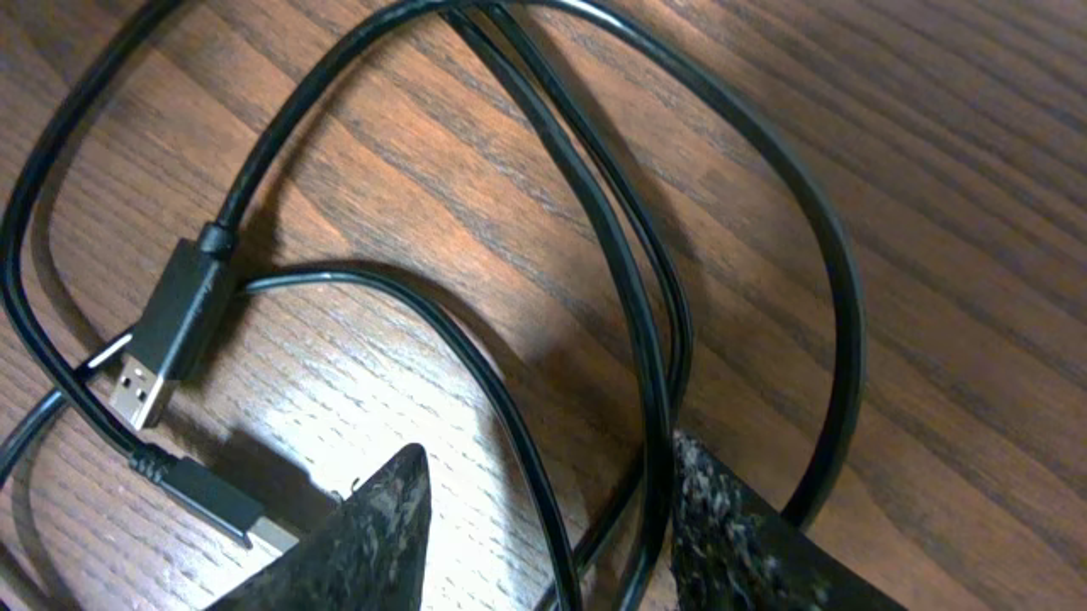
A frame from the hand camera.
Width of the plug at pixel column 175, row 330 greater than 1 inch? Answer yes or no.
no
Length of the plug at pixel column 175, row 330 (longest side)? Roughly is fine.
2 inches
